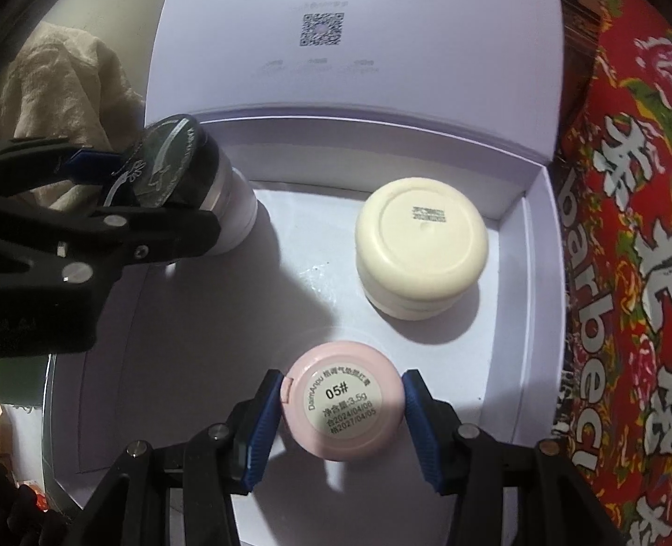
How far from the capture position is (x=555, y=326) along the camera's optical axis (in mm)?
80

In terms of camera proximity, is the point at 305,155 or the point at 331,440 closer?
the point at 331,440

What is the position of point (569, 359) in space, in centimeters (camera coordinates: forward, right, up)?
(12.2, 13.8, -4.7)

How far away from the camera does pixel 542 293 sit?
9.3cm

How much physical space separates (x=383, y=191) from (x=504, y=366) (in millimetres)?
94

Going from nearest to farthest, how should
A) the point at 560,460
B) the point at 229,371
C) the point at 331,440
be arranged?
the point at 560,460 < the point at 331,440 < the point at 229,371

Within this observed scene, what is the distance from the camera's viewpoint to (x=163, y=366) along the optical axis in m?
0.140

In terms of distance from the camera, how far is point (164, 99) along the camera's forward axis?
0.123 m

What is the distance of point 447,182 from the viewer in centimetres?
13.4

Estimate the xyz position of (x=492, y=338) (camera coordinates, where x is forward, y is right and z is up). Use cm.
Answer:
(12.9, 8.0, -3.2)

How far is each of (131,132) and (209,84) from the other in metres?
0.422

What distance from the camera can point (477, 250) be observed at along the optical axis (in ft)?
0.312

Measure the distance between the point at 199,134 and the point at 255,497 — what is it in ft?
0.564

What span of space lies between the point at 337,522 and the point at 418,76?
212 millimetres

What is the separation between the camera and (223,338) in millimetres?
142

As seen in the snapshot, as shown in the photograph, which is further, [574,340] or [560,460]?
[574,340]

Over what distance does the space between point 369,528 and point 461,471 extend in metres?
0.090

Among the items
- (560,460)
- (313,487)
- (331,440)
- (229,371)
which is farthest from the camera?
(229,371)

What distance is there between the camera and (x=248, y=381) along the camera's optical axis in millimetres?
133

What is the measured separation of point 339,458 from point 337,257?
97 mm

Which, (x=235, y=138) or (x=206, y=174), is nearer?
(x=206, y=174)

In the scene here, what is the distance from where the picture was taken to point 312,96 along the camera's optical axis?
4.38 inches

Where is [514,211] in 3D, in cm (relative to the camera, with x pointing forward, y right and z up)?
(12.9, 9.4, 3.5)
